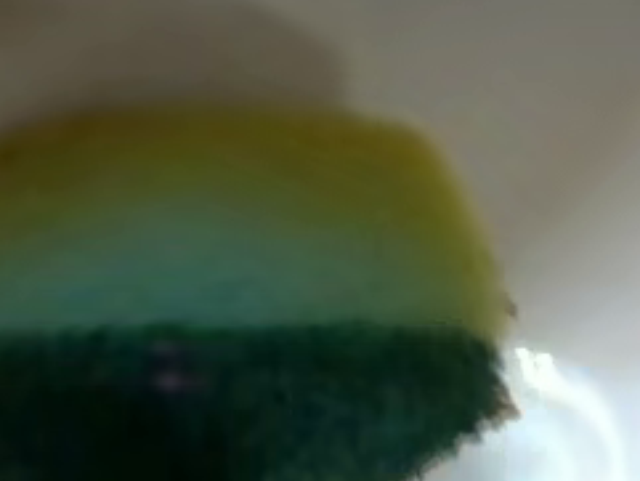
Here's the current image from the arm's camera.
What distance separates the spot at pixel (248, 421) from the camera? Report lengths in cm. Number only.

7.1

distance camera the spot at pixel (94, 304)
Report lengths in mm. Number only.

69

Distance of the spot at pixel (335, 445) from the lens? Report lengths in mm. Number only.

72

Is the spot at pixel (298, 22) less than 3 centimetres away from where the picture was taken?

no

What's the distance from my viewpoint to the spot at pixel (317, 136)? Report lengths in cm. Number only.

7.7

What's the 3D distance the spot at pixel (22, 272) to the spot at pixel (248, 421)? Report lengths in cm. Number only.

2.2

